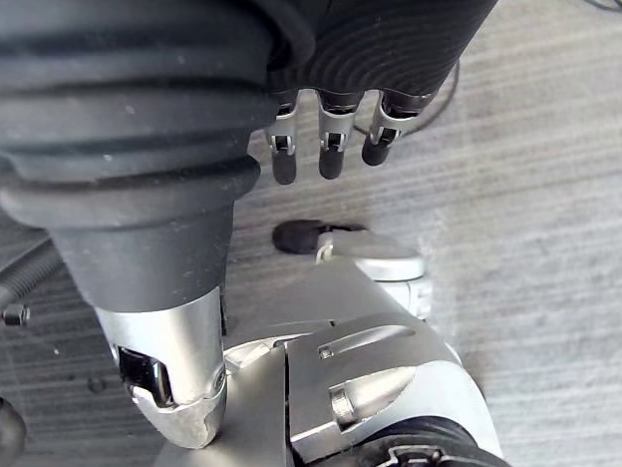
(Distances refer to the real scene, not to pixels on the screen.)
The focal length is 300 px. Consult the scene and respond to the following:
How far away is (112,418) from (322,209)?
24.50 inches

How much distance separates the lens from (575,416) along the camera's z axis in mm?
556

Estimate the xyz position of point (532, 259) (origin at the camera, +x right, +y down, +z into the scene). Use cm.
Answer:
(39.0, 4.7, 54.5)

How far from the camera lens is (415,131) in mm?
543

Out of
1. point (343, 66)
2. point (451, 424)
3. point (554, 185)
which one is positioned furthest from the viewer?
point (554, 185)

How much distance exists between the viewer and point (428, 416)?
12.1 centimetres

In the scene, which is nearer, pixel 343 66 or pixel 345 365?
pixel 343 66

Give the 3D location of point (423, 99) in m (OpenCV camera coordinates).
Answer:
(0.037, -0.045, 0.104)

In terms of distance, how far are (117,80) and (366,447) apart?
0.124m

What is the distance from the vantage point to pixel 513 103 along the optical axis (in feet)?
1.749

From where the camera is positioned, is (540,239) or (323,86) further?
(540,239)

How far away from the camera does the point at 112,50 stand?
2.8cm

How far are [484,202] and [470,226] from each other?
0.047 m

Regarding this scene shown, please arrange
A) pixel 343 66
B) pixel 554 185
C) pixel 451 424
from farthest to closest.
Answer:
pixel 554 185, pixel 451 424, pixel 343 66

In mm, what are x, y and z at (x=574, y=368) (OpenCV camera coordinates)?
(478, 246, 551)

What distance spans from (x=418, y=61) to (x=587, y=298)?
678mm

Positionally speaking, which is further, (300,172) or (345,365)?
(300,172)

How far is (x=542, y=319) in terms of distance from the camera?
55.0cm

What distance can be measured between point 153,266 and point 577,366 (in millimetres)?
755

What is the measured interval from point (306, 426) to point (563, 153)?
63.9cm

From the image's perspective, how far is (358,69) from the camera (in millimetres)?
76

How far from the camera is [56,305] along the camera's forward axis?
1.975 feet

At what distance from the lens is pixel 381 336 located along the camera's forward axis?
14.6 centimetres
